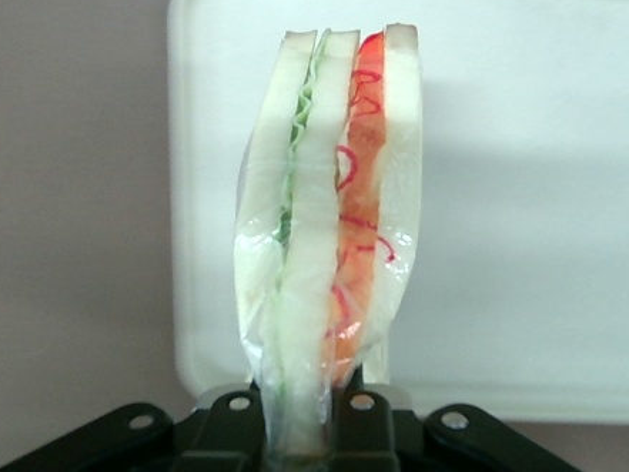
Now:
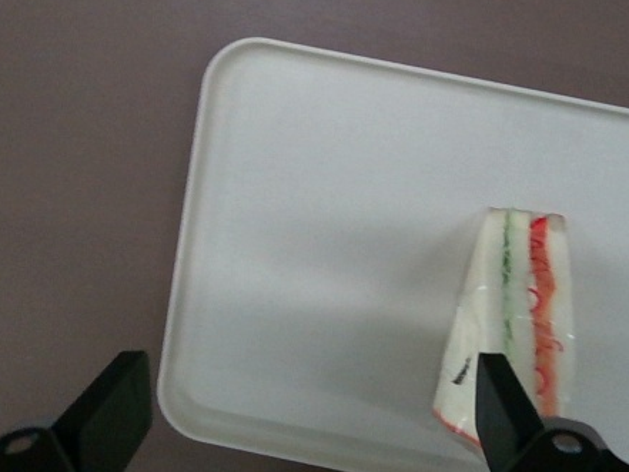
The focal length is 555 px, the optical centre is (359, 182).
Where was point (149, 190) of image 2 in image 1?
[132, 151]
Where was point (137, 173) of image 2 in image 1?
[116, 134]
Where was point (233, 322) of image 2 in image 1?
hidden
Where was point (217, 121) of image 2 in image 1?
[198, 62]
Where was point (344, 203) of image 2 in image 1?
hidden
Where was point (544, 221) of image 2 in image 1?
moved
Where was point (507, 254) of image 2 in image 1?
moved
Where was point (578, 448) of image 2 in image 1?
on the gripper
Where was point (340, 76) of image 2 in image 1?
out of view
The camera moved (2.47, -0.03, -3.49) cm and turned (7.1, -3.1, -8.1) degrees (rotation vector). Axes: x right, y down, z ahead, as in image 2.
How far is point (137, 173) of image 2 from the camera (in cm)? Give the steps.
Match in image 1: (116, 134)
Lens distortion: small
Corrected for the turn = (116, 134) rotated by (-7.1, 3.1, 8.1) degrees = (156, 172)
Parallax in x = 156 - 137 = 19 px
Pixels from centre = 156 - 359 = -203 px
Depth = (focal length * move right - pixels from centre * move ahead) / parallax = (555 * 2.47 - (-203) * (-3.49)) / 19 = (1370.85 - 708.47) / 19 = 662.38 / 19 = 34.9 cm
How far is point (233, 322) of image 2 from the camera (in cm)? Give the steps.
Match in image 1: hidden, so can't triangulate
Depth by eye ~ 36.1 cm
